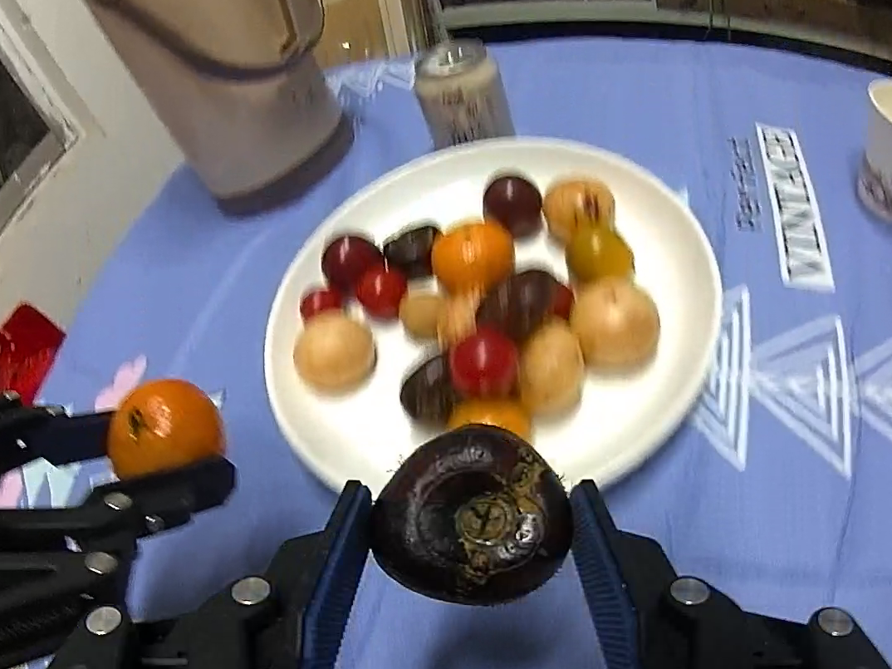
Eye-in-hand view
(1) If the dark fruit at 473,519 is the reference, is the white plate at 349,437 closer to the camera or farther away? Answer in JSON.
Solution: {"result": "farther"}
(2) Given a 0.02 m finger opening, is the dark fruit at 473,519 too wide? Answer in JSON.
Solution: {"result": true}
